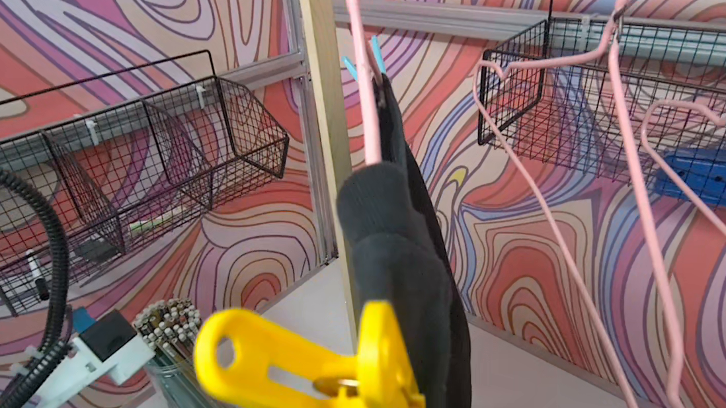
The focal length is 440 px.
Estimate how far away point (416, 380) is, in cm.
10.1
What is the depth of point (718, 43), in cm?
41.6
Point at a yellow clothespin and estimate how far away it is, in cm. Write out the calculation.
Location: (365, 373)
Opposite edges: (196, 344), (413, 376)
Apparent size = sqrt((413 - 196)**2 + (376 - 344)**2) = 219 px
Actual size ~ 4.3 cm
Depth = focal length * actual size / apparent size = 440 * 4.3 / 219 = 8.6 cm
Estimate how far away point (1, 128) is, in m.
0.50
